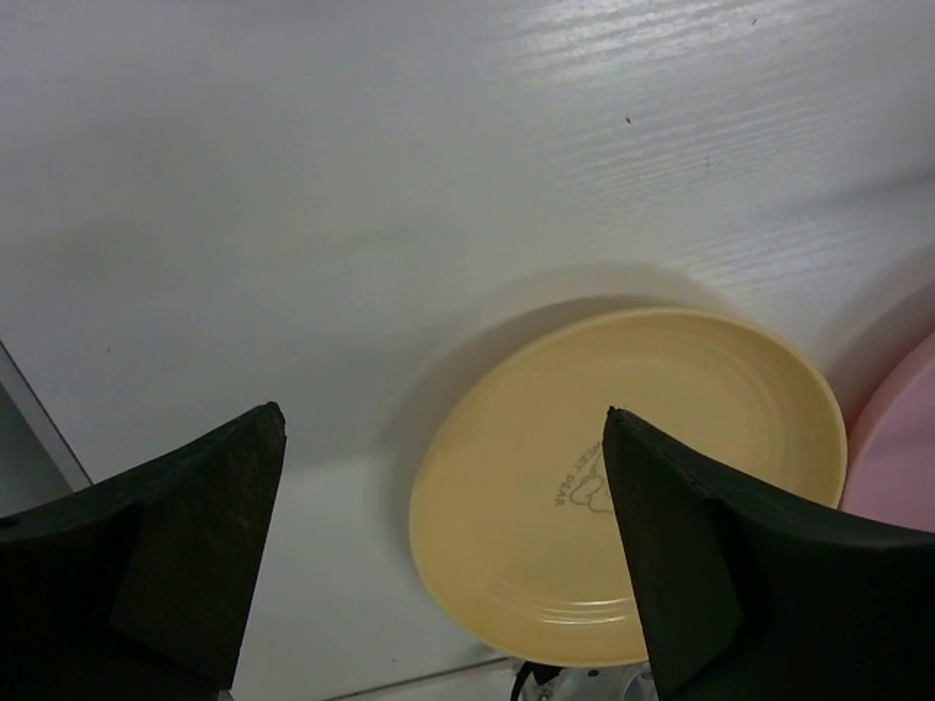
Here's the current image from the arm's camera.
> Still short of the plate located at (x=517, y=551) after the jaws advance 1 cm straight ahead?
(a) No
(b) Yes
b
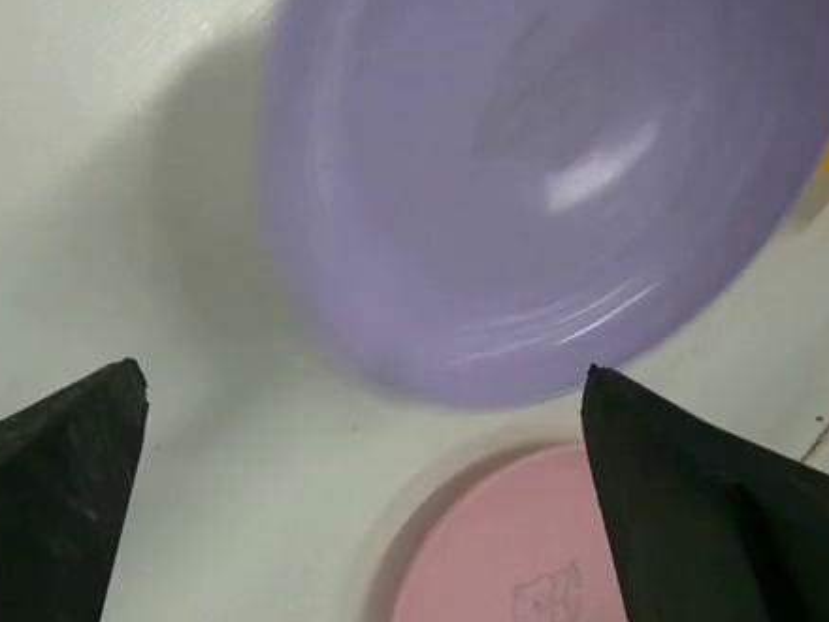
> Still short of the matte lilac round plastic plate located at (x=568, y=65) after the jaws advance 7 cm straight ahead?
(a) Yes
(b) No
a
